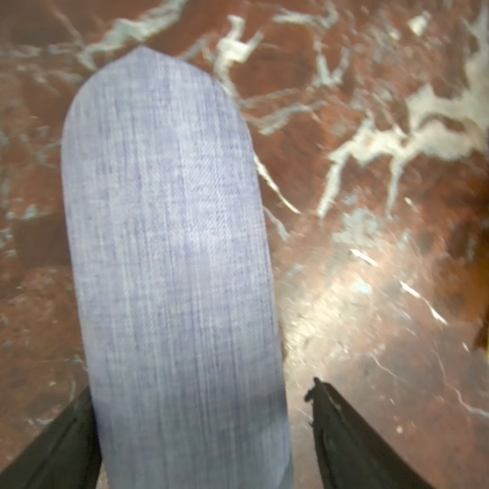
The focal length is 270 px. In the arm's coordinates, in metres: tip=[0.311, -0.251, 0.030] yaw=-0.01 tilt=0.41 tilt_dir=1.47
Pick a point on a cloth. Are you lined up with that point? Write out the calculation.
Cloth: at (170, 250)
Where the gripper would land: (209, 398)
Gap right in the image ~ -0.011 m
Gap up in the image ~ 0.051 m
Image right, in the arm's axes = (cos(yaw), sin(yaw)) = (cos(-0.01), sin(-0.01)) = (1.000, -0.010)
Image up, in the arm's axes = (-sin(yaw), cos(yaw)) = (0.010, 1.000)
Move = gap right * image right + gap up * image up = -0.011 * (1.000, -0.010) + 0.051 * (0.010, 1.000) = (-0.010, 0.051) m
New position = tip + move = (0.311, -0.251) + (-0.010, 0.051) = (0.301, -0.200) m
Length of the move = sqrt((-0.010)**2 + 0.051**2) = 0.052 m
Lined up (within 0.02 m)? 0.052 >= 0.02, so no
